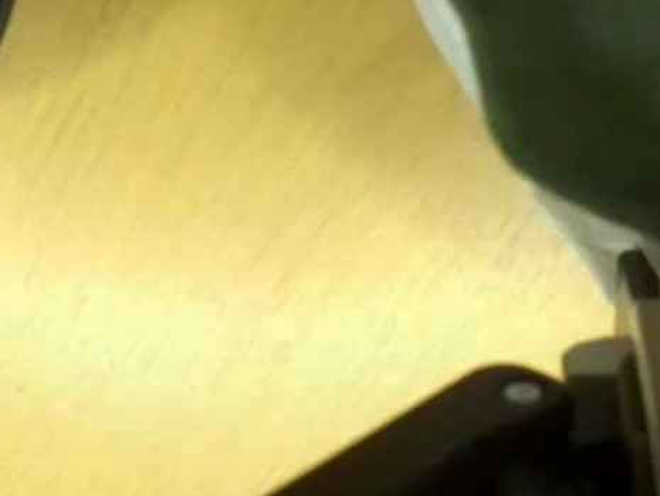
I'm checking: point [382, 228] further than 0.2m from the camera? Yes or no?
yes

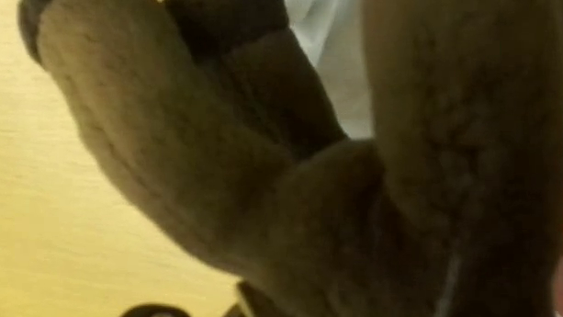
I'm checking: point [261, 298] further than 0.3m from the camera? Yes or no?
no

